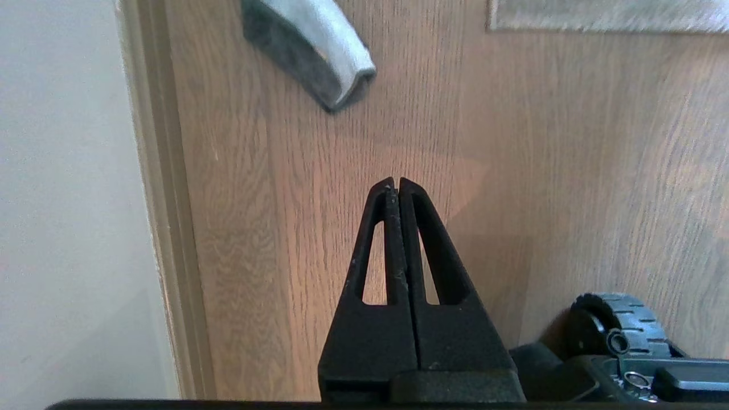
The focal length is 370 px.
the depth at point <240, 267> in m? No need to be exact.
0.55 m
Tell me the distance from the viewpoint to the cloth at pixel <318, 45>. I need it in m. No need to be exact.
0.43 m
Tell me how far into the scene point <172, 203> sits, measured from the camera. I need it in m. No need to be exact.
0.47 m
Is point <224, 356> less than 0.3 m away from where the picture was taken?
no
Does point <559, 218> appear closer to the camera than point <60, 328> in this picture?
no
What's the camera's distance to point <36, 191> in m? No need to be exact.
0.29 m
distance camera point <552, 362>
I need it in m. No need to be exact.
0.48 m
